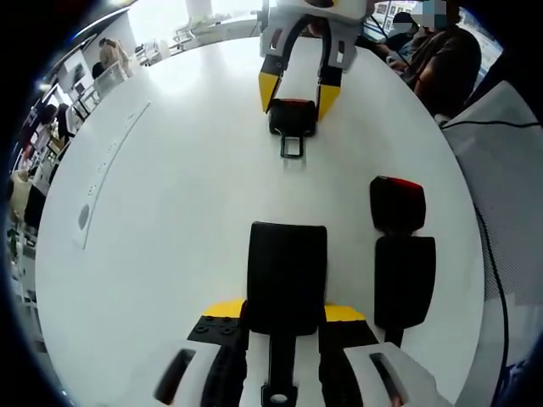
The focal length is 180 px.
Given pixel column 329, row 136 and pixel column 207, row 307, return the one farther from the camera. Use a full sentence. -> Between pixel column 329, row 136 and pixel column 207, row 307, the greater distance from the camera belongs to pixel column 329, row 136.
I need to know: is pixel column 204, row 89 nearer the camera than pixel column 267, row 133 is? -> No.
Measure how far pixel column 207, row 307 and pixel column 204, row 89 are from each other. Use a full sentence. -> From pixel column 207, row 307 to pixel column 204, row 89 it is 300 millimetres.
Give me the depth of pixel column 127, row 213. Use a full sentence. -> Pixel column 127, row 213 has a depth from the camera of 143 millimetres.
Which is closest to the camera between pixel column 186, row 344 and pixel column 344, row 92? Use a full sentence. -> Measured from the camera, the closer of pixel column 186, row 344 and pixel column 344, row 92 is pixel column 186, row 344.
